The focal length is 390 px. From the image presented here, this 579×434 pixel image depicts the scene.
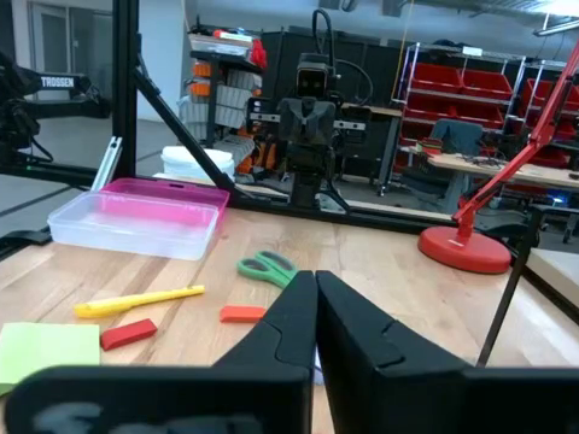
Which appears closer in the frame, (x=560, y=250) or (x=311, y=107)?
(x=311, y=107)

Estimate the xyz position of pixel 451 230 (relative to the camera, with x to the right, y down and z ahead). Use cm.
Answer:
(29.4, 2.5, 72.1)

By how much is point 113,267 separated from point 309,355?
18.61 inches

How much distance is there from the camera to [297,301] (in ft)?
0.275

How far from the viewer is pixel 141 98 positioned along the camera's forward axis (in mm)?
723

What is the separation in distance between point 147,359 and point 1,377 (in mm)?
106

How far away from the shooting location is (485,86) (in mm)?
4123

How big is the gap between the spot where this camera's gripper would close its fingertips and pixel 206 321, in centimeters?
31.8

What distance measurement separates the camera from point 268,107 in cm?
60.6

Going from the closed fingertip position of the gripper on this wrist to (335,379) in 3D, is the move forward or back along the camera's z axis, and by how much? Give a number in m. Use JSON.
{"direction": "back", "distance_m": 0.028}

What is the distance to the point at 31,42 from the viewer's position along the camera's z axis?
4.532 meters

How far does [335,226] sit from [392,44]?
4.051 meters

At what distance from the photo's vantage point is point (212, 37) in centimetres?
273.8

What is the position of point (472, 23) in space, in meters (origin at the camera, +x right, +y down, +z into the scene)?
(1.981, -2.107, 4.317)

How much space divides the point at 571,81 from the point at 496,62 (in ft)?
13.383

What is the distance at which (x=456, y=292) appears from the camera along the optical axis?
546mm

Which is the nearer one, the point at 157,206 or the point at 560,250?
the point at 157,206

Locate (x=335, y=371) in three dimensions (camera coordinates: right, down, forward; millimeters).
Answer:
(10, 33, 82)

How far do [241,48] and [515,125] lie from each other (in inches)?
121.51

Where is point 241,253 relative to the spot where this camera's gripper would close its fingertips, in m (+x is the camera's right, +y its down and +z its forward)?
(-0.076, 0.034, 0.457)

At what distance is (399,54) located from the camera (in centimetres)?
407.4

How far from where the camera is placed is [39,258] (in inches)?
18.47

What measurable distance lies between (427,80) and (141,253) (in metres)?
4.162

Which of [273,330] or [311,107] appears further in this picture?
[311,107]

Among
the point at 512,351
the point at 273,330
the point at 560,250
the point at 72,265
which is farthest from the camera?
the point at 560,250

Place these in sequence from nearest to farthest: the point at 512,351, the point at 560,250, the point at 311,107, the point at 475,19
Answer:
the point at 512,351, the point at 311,107, the point at 560,250, the point at 475,19

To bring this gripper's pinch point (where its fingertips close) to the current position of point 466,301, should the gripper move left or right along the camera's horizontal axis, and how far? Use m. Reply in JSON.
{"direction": "right", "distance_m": 0.227}
